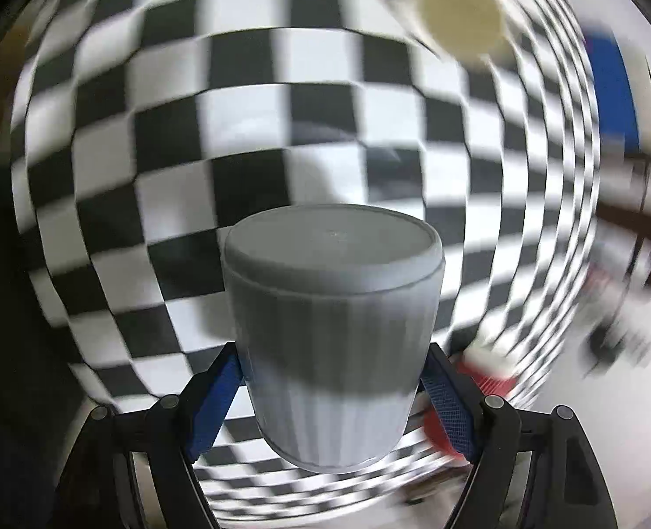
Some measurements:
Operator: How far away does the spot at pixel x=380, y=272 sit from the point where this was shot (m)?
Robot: roughly 0.068 m
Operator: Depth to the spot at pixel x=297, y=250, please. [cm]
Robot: roughly 7.8 cm
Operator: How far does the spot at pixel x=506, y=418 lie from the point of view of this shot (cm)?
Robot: roughly 5.8 cm
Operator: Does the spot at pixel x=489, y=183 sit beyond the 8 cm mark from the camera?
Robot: yes
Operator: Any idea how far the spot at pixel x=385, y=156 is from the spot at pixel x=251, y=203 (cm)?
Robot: roughly 8.2 cm
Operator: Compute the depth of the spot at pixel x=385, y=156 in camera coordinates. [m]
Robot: roughly 0.150 m
